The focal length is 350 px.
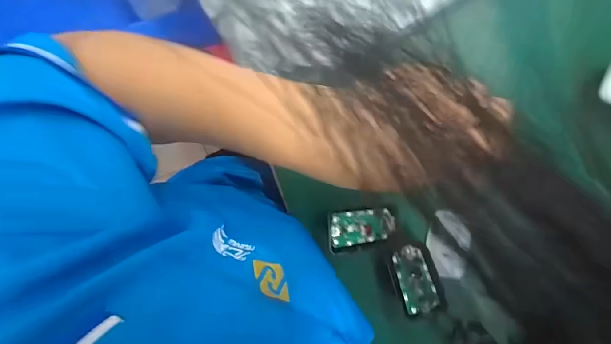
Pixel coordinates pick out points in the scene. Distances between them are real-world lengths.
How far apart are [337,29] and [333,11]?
14 mm

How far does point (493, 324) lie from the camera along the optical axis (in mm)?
504

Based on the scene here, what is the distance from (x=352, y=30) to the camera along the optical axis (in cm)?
30.2

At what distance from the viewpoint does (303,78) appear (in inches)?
13.26

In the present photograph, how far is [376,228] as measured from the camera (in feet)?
1.065

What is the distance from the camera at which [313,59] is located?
0.320m

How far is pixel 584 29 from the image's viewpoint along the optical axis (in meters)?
0.528

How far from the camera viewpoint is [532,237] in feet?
1.804

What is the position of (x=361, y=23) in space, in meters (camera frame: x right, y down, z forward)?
(0.049, -0.126, 0.298)

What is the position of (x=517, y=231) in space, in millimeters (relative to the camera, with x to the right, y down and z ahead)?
(368, 103, 564)

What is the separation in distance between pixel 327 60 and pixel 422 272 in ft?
0.722

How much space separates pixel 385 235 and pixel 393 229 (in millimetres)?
12

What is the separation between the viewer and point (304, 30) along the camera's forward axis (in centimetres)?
30.9

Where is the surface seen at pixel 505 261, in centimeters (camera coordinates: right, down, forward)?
(34.5, 15.3, 56.0)

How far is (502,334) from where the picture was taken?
0.498 m
